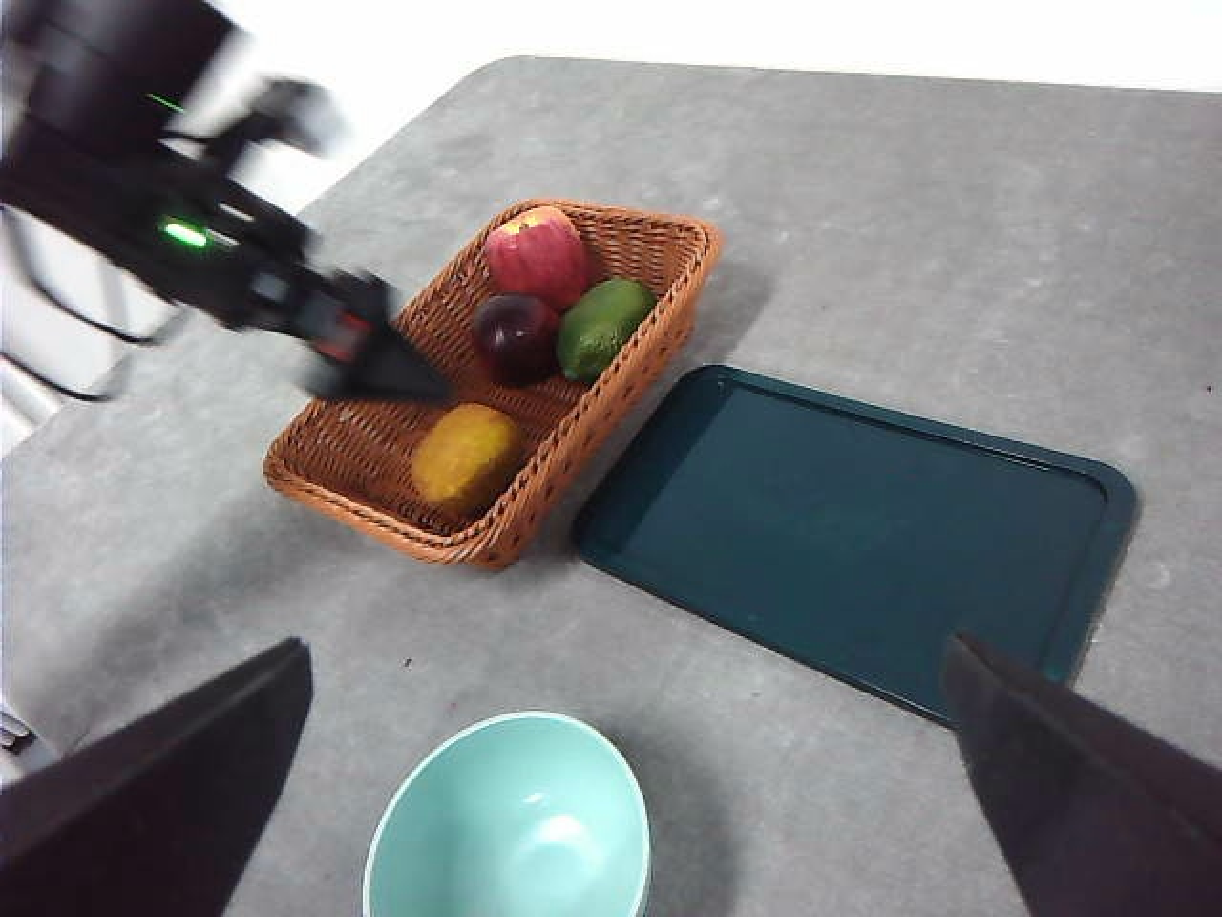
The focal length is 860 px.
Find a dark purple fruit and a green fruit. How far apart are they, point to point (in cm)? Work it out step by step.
Dark purple fruit: at (516, 325), depth ≈ 54.7 cm
Green fruit: at (608, 314), depth ≈ 53.7 cm
Gap in the image plane ≈ 5.9 cm
Depth gap = 54.7 - 53.7 = 1.0 cm
Straight-line distance = sqrt(gap in the image plane^2 + depth gap^2) = sqrt(5.9^2 + 1.0^2) = 6.0 cm
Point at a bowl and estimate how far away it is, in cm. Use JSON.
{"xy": [520, 820], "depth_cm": 39.8}
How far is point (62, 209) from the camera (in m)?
0.358
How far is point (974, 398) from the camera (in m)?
0.495
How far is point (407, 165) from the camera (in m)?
0.874
